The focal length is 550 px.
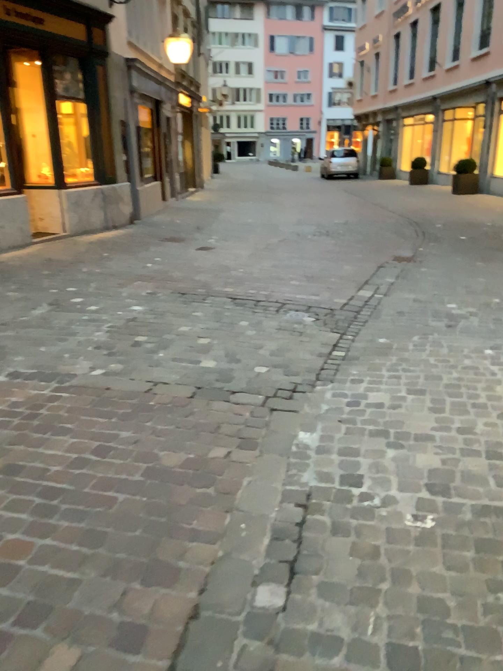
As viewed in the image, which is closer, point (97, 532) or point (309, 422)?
point (97, 532)

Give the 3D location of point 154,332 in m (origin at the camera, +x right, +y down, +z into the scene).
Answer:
(-0.72, 0.04, 4.17)

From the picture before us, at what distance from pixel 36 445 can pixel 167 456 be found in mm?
617

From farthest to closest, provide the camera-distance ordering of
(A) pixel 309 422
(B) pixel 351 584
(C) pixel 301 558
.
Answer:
(A) pixel 309 422, (C) pixel 301 558, (B) pixel 351 584

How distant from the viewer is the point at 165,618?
5.28 ft

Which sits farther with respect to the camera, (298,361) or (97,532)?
(298,361)

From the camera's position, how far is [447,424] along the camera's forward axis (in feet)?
8.89

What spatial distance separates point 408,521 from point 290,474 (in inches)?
21.2

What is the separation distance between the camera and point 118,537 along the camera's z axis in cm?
194

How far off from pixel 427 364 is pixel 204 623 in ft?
7.70

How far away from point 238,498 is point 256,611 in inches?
22.7

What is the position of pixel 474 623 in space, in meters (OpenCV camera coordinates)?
(0.64, 0.84, 1.57)

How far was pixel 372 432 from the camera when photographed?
106 inches

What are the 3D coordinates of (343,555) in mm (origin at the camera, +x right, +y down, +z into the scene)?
(312, 765, 1856)

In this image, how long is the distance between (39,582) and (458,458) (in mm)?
1722

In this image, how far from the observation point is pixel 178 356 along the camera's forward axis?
12.1 feet

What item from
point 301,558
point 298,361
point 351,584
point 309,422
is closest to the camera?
point 351,584

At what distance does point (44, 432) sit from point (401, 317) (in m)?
2.96

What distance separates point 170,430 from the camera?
271 centimetres

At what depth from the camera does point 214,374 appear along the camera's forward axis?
339 centimetres

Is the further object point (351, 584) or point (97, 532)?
point (97, 532)

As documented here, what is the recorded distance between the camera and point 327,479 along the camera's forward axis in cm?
231

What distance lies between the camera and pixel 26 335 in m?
4.18
